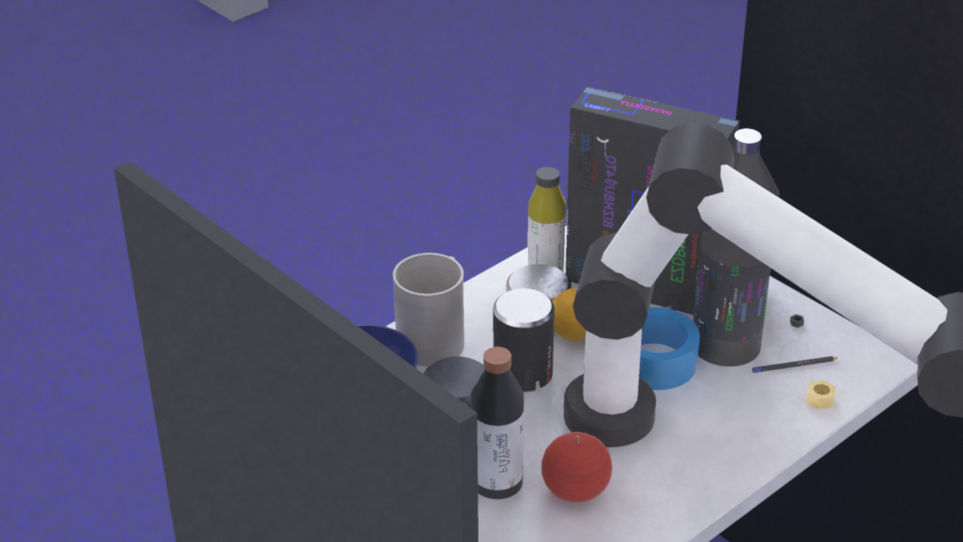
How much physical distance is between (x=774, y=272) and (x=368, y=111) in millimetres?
1787

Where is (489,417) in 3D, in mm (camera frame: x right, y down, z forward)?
(9, 160, 1814)

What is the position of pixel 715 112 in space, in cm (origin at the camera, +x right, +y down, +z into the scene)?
(58.5, -39.6, 415.7)

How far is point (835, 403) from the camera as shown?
6.609 feet

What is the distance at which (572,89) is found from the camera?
13.953 ft

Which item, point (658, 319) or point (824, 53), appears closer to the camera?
point (658, 319)

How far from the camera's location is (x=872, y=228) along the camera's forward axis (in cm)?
240.0

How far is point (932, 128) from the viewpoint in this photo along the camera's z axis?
7.352 ft

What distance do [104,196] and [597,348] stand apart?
7.333 feet

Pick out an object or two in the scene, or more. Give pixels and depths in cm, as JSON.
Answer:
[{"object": "can", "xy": [526, 335], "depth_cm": 197.5}]

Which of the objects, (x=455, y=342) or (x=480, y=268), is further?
(x=480, y=268)

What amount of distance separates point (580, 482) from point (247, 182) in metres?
2.228

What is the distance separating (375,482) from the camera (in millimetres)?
1580

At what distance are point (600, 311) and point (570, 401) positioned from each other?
168 millimetres

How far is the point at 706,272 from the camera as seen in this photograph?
6.589 feet

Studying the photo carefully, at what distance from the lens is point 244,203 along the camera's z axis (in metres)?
3.848

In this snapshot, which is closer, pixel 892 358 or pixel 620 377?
pixel 620 377

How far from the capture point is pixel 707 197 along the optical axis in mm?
1725
